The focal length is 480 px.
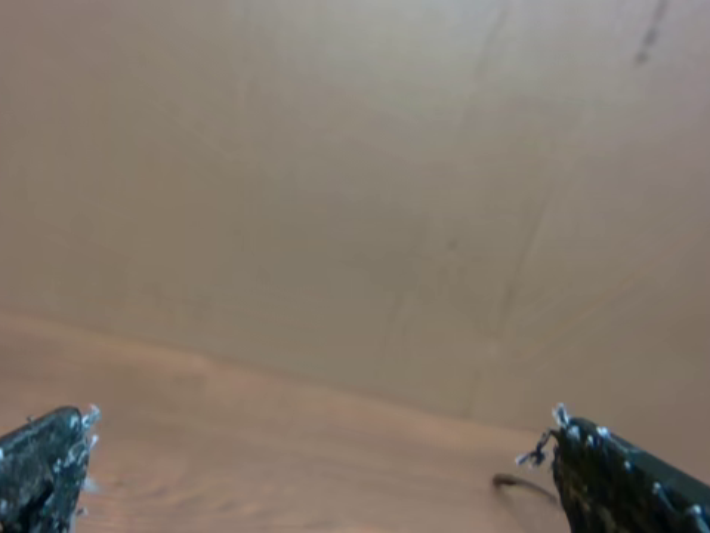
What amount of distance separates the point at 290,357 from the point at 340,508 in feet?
0.83

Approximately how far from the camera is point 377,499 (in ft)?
1.52

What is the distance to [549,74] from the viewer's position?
0.61m

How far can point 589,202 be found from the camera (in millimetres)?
651

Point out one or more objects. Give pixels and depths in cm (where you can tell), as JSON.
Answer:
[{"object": "cables", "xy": [525, 483]}, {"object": "brown wall", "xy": [299, 178], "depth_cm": 60.9}]

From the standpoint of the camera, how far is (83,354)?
55.4 centimetres

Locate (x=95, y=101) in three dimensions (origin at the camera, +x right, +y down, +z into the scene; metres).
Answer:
(-0.318, -0.202, 0.568)

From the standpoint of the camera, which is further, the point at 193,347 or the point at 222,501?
the point at 193,347

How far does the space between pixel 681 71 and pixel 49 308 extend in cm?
87.1

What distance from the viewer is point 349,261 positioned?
2.091 ft

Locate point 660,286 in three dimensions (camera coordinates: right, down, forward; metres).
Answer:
(0.423, 0.028, 0.687)

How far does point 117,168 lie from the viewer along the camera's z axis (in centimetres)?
58.6

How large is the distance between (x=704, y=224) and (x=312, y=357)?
56.2 centimetres

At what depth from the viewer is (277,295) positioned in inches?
25.10

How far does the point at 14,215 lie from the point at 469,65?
1.982 feet

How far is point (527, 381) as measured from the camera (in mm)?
699

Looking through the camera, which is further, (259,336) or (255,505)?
(259,336)
